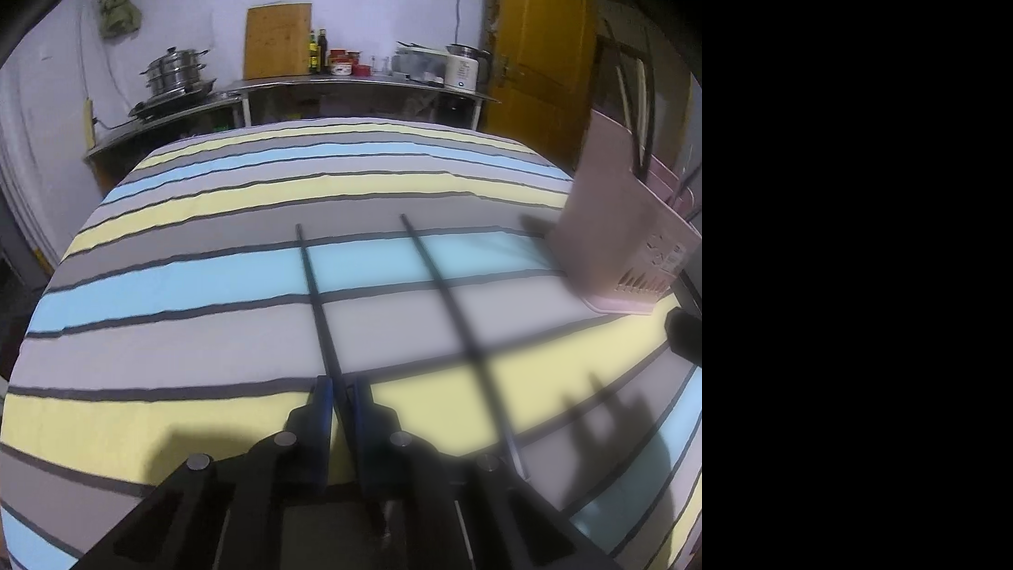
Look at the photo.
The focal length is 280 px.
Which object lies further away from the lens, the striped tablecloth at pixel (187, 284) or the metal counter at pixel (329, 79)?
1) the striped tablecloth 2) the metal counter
2
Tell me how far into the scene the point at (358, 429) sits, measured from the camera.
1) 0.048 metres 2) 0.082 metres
2
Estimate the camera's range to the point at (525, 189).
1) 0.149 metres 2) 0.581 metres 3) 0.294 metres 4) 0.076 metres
3
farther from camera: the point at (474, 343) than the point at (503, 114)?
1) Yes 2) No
2
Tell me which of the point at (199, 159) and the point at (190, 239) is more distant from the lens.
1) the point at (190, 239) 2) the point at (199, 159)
2
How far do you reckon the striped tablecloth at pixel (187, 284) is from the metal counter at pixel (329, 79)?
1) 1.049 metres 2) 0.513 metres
1
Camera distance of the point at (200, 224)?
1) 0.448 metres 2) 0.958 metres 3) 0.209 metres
3
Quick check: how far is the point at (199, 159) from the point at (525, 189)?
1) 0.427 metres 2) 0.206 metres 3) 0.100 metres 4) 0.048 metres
1
